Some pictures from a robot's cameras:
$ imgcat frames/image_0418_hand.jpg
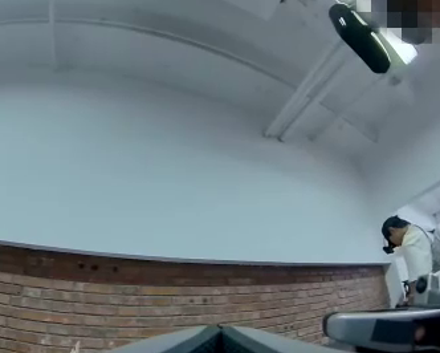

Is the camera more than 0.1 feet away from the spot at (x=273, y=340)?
yes
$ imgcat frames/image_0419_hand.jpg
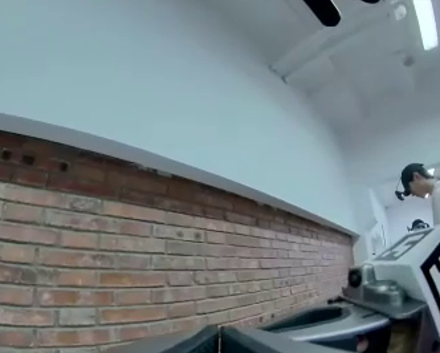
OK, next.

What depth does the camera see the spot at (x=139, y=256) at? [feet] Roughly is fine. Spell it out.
two feet
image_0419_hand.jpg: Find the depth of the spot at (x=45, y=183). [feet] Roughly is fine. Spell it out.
two feet
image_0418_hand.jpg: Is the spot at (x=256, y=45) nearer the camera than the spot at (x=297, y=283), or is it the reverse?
the spot at (x=297, y=283)
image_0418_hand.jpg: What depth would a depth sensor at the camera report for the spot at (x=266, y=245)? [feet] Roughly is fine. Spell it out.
four feet
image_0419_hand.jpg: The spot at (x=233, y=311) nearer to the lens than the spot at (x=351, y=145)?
yes
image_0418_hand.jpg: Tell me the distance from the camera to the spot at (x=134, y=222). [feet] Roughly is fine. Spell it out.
four feet
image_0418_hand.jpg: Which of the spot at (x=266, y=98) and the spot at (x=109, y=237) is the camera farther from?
the spot at (x=266, y=98)
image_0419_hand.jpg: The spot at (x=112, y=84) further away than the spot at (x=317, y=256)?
no
